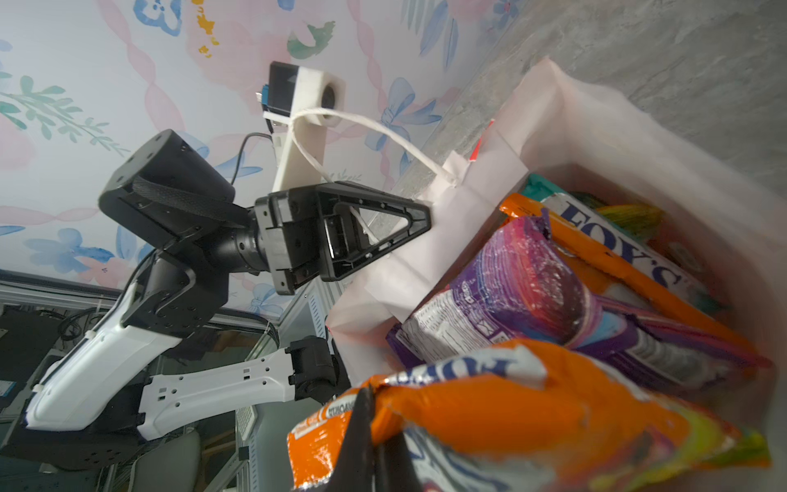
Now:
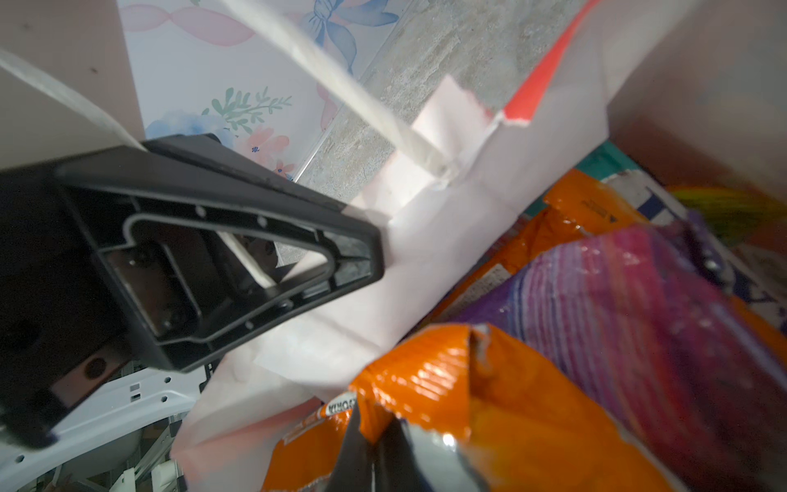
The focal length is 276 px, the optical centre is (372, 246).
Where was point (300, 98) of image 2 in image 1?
[368, 175]
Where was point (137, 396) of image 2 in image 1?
[247, 377]
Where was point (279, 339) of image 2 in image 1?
[378, 274]
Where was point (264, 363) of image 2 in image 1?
[369, 289]
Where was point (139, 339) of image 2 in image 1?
[316, 267]
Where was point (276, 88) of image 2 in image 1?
[351, 169]
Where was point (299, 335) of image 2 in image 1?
[383, 272]
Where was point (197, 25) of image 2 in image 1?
hidden
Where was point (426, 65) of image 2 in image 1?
[462, 148]
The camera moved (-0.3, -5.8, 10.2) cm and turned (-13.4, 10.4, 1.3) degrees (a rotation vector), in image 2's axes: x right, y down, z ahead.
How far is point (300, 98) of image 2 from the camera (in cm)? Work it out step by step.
Match in image 1: (368, 175)
Lens distortion: small, but non-square pixels can throw off triangulation
Depth: about 47.9 cm
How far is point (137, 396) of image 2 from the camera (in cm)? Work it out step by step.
Match in image 1: (247, 377)
Lens distortion: small, but non-square pixels can throw off triangulation
Depth: about 30.0 cm
